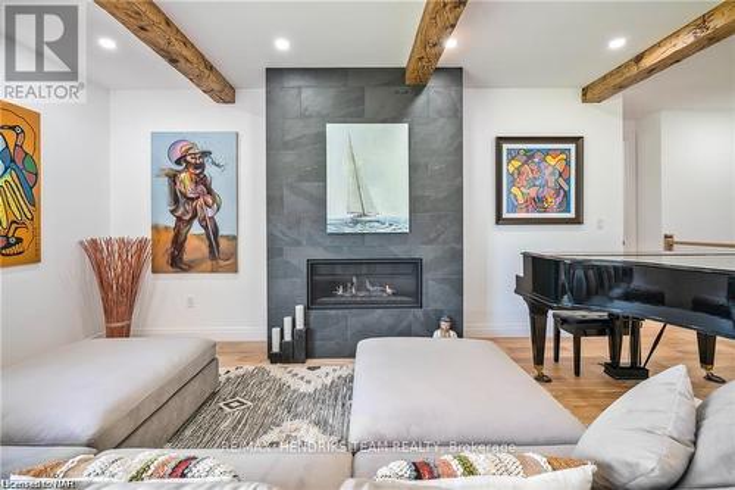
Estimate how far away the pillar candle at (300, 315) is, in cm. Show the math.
Edges: (299, 304), (299, 329)
Physical size ≈ 23.1 cm
Apparent size = 329 - 304 = 25 px
Focal length ≈ 380 px
Depth = focal length × physical size / apparent size = 380 × 23.1 / 25 = 351.1 cm
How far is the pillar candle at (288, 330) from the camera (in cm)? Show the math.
Edges: (288, 315), (287, 341)
Physical size ≈ 23.5 cm
Apparent size = √((288 - 287)² + (341 - 315)²) = 26 px
Depth = focal length × physical size / apparent size = 380 × 23.5 / 26 = 343.5 cm
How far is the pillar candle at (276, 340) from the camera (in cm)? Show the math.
Edges: (276, 326), (276, 353)
Physical size ≈ 23.6 cm
Apparent size = 353 - 326 = 27 px
Depth = focal length × physical size / apparent size = 380 × 23.6 / 27 = 332.1 cm
